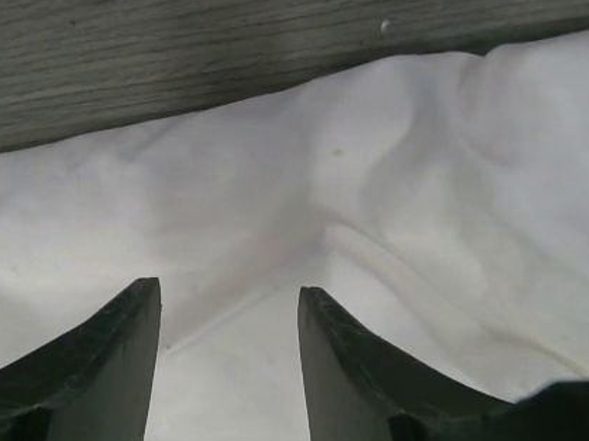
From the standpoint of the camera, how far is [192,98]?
194 millimetres

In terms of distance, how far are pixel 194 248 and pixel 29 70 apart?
0.09 m

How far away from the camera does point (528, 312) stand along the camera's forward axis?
17.9 cm

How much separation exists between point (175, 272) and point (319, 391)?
10.0cm

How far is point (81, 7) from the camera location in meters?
0.19

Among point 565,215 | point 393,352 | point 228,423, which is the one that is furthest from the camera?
point 228,423

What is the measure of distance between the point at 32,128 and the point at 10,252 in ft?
0.15

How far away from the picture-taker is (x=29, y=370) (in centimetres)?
8.1

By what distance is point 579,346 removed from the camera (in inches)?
6.91

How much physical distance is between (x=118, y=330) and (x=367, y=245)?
10.2 cm

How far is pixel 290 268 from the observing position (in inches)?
7.68

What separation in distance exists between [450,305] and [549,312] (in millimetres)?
32

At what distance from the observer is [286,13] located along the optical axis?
184mm

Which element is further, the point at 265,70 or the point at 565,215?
the point at 265,70

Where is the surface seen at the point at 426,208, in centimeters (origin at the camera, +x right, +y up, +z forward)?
(3.9, 0.4, 17.3)

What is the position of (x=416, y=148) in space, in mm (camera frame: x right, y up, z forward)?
(35, 21, 168)

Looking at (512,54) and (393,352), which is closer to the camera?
(393,352)

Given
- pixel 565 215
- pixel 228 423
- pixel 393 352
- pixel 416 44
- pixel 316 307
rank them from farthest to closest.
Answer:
pixel 228 423, pixel 416 44, pixel 565 215, pixel 316 307, pixel 393 352

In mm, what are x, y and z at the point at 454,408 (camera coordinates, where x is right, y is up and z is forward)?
(19, -23, 70)

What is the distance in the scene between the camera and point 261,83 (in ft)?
0.63

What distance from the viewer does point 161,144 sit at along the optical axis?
184mm

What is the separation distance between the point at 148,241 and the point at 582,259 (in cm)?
13.3
